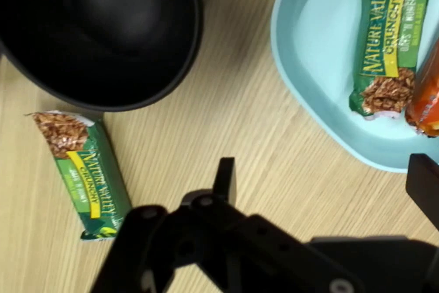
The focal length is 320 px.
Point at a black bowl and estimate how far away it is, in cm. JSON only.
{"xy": [102, 44], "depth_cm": 22.1}
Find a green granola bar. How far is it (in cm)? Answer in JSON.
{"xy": [389, 44], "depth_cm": 22.0}
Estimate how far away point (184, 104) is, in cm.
26.1
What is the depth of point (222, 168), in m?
0.14
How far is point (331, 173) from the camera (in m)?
0.28
